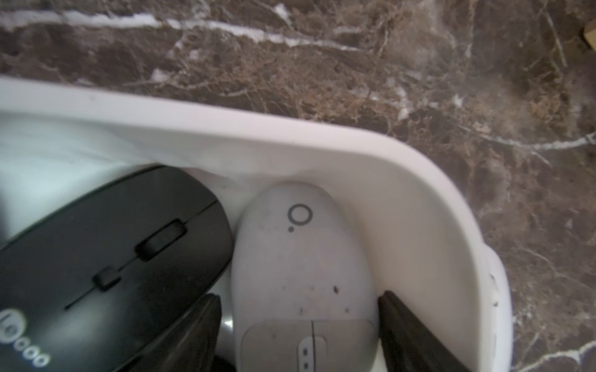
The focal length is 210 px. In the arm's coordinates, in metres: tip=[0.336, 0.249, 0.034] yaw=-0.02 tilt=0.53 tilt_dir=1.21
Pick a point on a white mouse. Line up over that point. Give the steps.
White mouse: at (300, 257)
Where the gripper would land: (297, 305)
Offset right in the picture ≈ -0.002 m
Offset up in the picture ≈ 0.025 m
Picture right, in the arm's axes = (cos(yaw), sin(yaw)) = (cos(-0.02), sin(-0.02)) = (1.000, -0.020)
Picture up, in the arm's axes = (-sin(yaw), cos(yaw)) = (0.020, 1.000)
Move = offset right × picture right + offset up × picture up = -0.002 × (1.000, -0.020) + 0.025 × (0.020, 1.000) = (-0.002, 0.025) m
Target = tip + move = (0.336, 0.249) + (-0.002, 0.025) = (0.334, 0.274) m
Length of the move = √((-0.002)² + 0.025²) = 0.025 m
Lined up before moving (within 0.02 m)? 0.025 ≥ 0.02, so no
